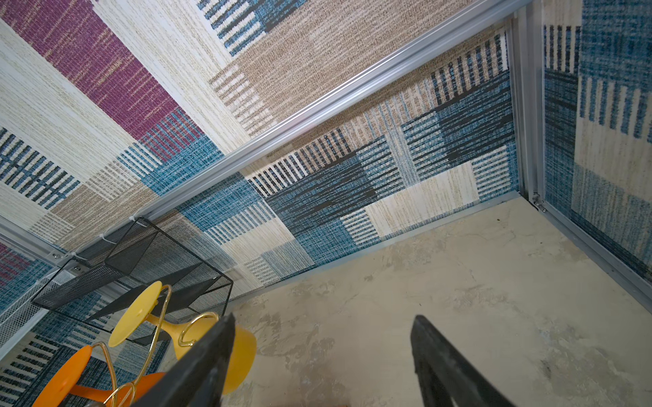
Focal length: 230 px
camera range to the point at (x=310, y=99): 436 millimeters
the point at (x=510, y=366) camera distance: 333 millimeters
the point at (x=541, y=318) distance to camera: 351 millimeters
additional distance the point at (x=325, y=230) beyond the point at (x=517, y=362): 296 millimeters
the point at (x=345, y=58) distance from viewpoint: 397 millimeters
